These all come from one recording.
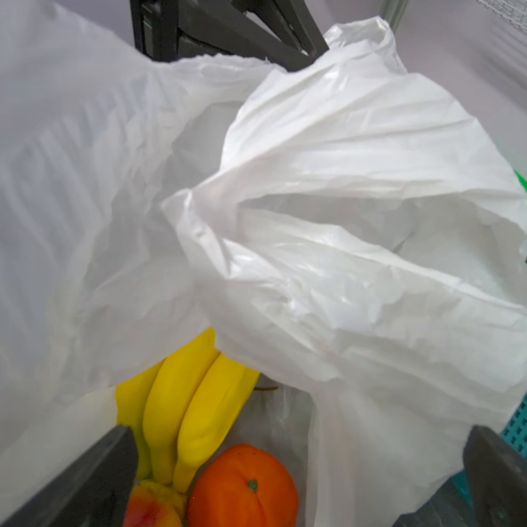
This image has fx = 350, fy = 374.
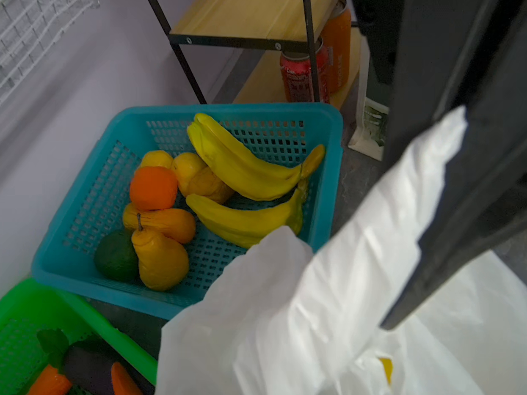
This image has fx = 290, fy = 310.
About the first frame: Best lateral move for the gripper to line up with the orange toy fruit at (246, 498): left.
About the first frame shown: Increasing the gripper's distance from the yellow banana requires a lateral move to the right.
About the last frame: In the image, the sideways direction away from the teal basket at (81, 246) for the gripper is right.
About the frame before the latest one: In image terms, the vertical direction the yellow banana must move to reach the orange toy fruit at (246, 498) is down.
